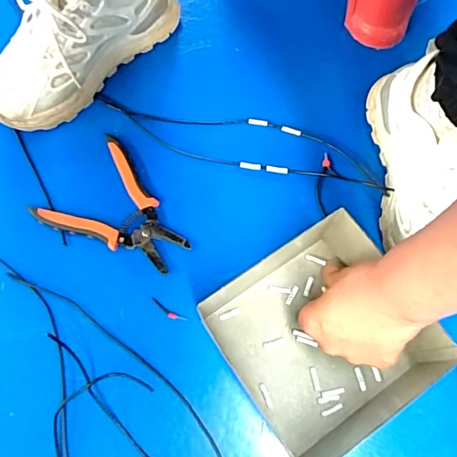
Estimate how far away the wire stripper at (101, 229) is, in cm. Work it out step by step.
Edges: (29, 208), (190, 248)
Real span ≈ 17.3 cm
Span in pixels = √((190 - 29)² + (248 - 208)²) = 166 px
Focal length ≈ 450 px
Distance = focal length × real span / span in pixels = 450 × 17.3 / 166 = 46.9 cm
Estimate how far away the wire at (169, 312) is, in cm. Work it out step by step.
Edges: (152, 298), (185, 320)
Real span ≈ 4.0 cm
Span in pixels = √((185 - 152)² + (320 - 298)²) = 40 px
Distance = focal length × real span / span in pixels = 450 × 4.0 / 40 = 45.0 cm
